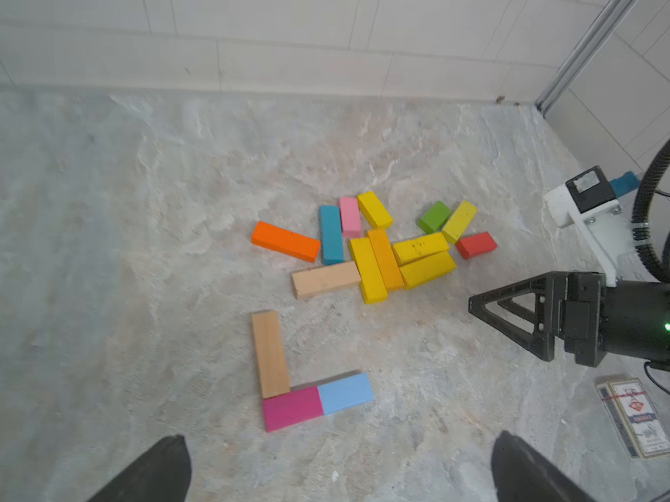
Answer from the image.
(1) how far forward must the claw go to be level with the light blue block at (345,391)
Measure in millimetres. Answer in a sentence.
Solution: Along the tool axis, the light blue block at (345,391) sits beyond the tool tip by 196 millimetres.
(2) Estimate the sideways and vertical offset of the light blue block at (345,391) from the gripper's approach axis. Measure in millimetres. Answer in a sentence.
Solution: The sideways and vertical offset from the gripper's axis to the light blue block at (345,391) is 4 millimetres right and 192 millimetres down.
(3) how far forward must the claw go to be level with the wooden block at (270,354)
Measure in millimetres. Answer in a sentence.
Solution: Along the tool axis, the wooden block at (270,354) sits beyond the tool tip by 215 millimetres.
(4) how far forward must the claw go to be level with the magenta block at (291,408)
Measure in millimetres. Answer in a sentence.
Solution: Along the tool axis, the magenta block at (291,408) sits beyond the tool tip by 174 millimetres.
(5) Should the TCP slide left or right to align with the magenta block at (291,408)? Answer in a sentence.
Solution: Compared with the jaws, the magenta block at (291,408) is off to the left.
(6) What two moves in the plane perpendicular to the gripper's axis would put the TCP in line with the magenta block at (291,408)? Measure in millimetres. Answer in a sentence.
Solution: In the gripper's frame, pointing the fingers straight at the magenta block at (291,408) calls for a shift of 51 millimetres left and 189 millimetres down.
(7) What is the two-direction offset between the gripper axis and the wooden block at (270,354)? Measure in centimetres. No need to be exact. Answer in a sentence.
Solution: The in-plane displacement from the gripper axis to the wooden block at (270,354) amounts to 8 centimetres left and 16 centimetres down.
